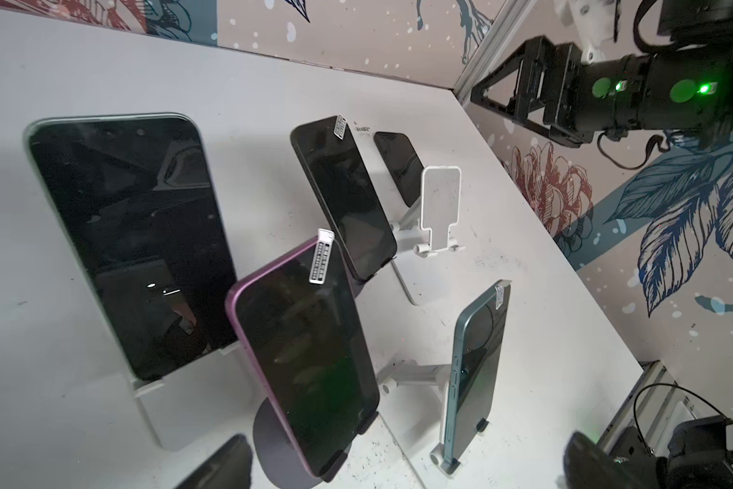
depth from camera, the white phone stand at (x=438, y=197) vs the blue-edged phone at (x=476, y=338): farther
In image coordinates, the purple phone at (x=294, y=321) lies on the following side of the gripper: left.
Side of the gripper the white phone stand at (x=438, y=197) is on (as seen in the image): right
To reach the blue-edged phone at (x=476, y=338), the purple phone at (x=294, y=321) would have to move horizontally in the image, toward the right.
